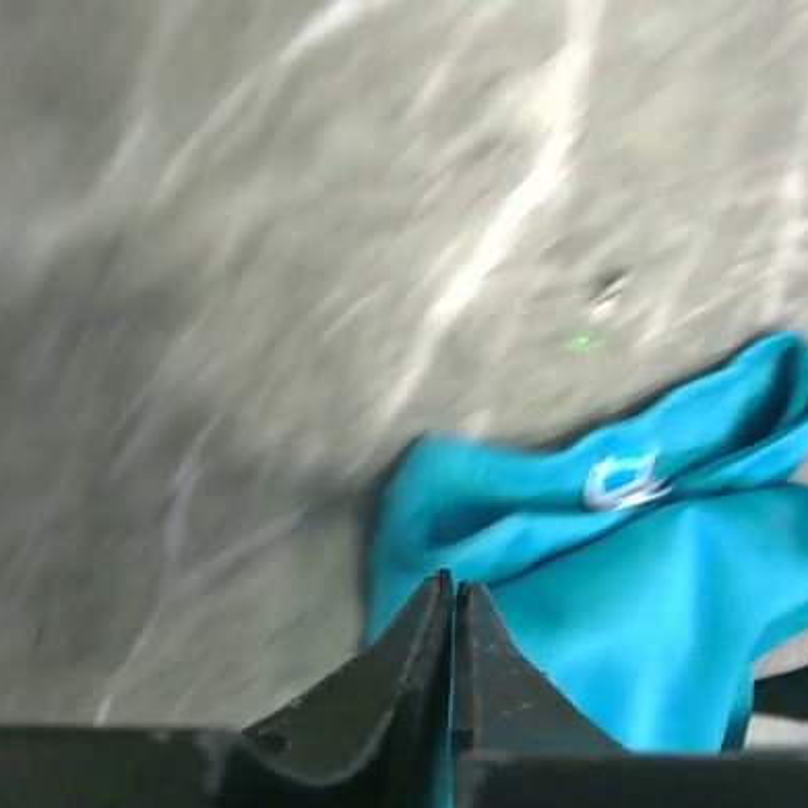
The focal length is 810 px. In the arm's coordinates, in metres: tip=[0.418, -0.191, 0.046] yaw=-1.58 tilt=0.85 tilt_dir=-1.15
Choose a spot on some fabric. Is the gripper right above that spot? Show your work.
Fabric: at (647, 556)
Spot straight below the gripper: (341, 522)
Gap right in the picture ≈ 0.083 m
Gap up in the picture ≈ -0.040 m
Picture right, in the arm's axes = (cos(yaw), sin(yaw)) = (cos(-1.58), sin(-1.58)) = (-0.009, -1.000)
Picture up, in the arm's axes = (-sin(yaw), cos(yaw)) = (1.000, -0.009)
Move = gap right · picture right + gap up · picture up = 0.083 · (-0.009, -1.000) + (-0.040) · (1.000, -0.009) = (-0.041, -0.083) m
New position = tip + move = (0.418, -0.191) + (-0.041, -0.083) = (0.377, -0.274) m
Length of the move = √((-0.041)² + (-0.083)²) = 0.093 m
Lined up (within 0.02 m)? 0.093 ≥ 0.02, so no
